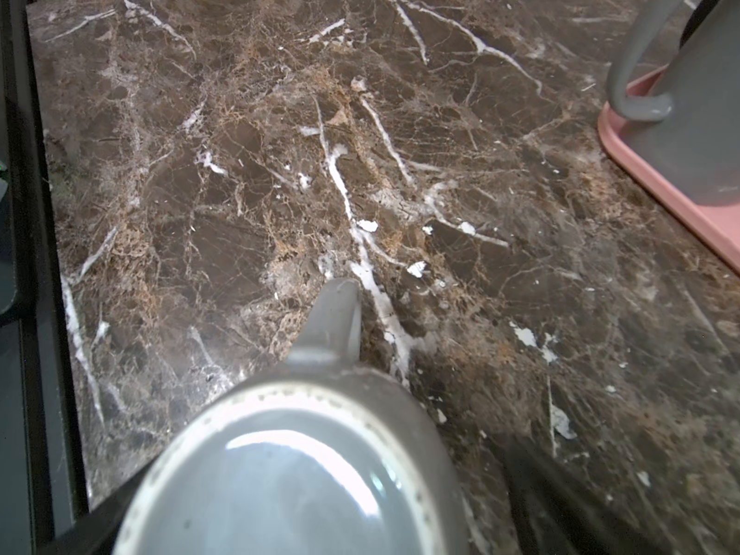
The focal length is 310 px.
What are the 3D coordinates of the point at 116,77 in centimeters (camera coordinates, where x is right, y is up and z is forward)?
(-21.5, 15.8, 24.8)

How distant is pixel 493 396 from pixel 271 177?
0.177 metres

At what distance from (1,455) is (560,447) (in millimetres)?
264

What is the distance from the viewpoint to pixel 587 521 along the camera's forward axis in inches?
2.49

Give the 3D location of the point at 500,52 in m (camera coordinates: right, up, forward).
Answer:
(0.100, 0.163, 0.245)

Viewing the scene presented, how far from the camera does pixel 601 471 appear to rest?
0.140 m

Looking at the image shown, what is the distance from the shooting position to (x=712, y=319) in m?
0.164

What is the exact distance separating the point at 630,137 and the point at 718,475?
0.162 m

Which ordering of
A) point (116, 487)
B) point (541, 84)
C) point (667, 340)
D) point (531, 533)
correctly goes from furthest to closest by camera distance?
point (541, 84) → point (667, 340) → point (116, 487) → point (531, 533)

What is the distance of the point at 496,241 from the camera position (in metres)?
0.183

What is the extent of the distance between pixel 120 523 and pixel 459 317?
0.478 feet

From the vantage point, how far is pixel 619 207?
19.0 centimetres

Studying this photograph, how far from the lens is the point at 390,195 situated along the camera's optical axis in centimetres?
19.6

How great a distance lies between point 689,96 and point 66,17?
1.633 ft

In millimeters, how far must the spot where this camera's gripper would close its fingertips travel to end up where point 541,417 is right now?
100

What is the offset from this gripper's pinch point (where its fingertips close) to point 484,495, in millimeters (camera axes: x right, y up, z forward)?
(55, -37, 42)

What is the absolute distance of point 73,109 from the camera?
0.236m

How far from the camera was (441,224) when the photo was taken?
187 mm

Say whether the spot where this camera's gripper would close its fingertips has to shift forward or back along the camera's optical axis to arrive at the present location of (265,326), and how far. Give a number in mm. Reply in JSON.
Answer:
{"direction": "forward", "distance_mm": 71}

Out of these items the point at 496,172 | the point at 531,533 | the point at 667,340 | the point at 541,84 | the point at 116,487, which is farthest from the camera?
the point at 541,84

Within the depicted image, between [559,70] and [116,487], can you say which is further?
[559,70]

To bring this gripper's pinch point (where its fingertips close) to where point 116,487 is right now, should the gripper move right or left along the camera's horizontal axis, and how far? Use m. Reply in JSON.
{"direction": "left", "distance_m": 0.111}

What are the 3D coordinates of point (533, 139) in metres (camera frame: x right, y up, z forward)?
(0.107, 0.085, 0.211)

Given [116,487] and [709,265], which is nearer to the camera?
[116,487]

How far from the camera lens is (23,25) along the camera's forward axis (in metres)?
0.282

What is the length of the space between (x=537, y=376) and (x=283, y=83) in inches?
9.99
